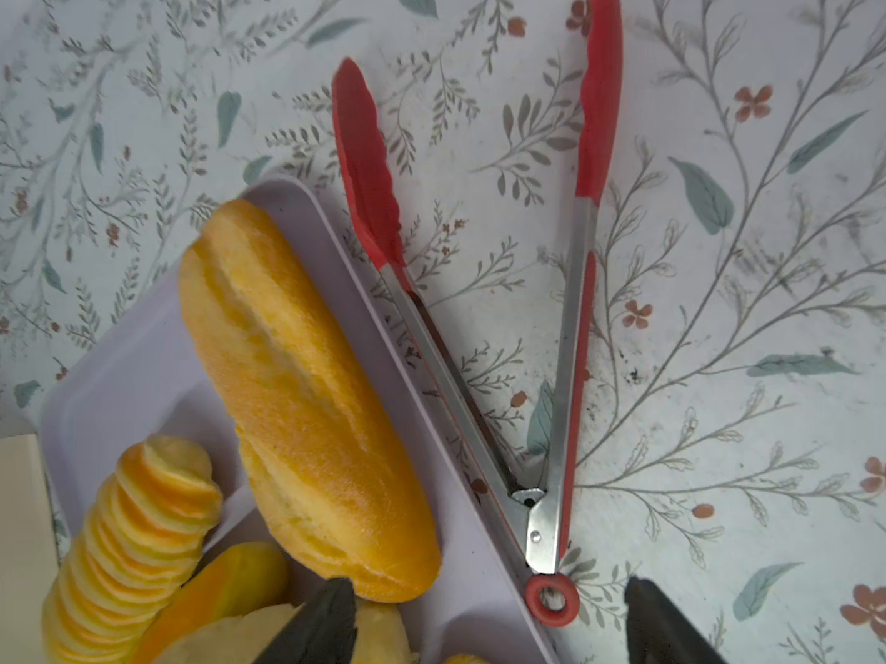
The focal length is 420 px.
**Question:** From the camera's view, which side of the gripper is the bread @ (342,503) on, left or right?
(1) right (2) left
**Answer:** (2)

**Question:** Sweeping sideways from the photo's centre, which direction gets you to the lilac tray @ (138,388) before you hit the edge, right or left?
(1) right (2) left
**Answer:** (2)

